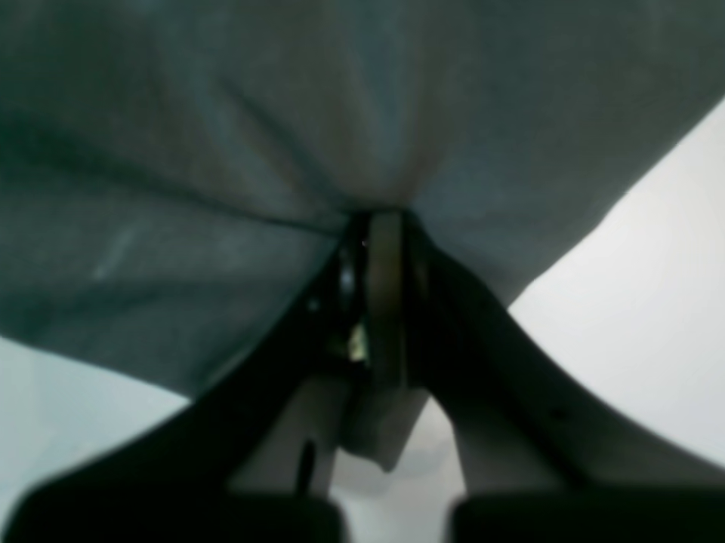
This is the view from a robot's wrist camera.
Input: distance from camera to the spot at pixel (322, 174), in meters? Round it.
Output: 0.11 m
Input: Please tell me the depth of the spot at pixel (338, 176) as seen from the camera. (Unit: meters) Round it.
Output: 0.11 m
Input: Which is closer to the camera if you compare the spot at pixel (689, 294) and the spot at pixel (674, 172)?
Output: the spot at pixel (674, 172)
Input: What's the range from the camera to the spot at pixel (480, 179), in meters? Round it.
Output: 0.12 m
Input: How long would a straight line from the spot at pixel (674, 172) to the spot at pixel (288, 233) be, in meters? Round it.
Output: 0.13 m
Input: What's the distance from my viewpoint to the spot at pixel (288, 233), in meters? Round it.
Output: 0.12 m
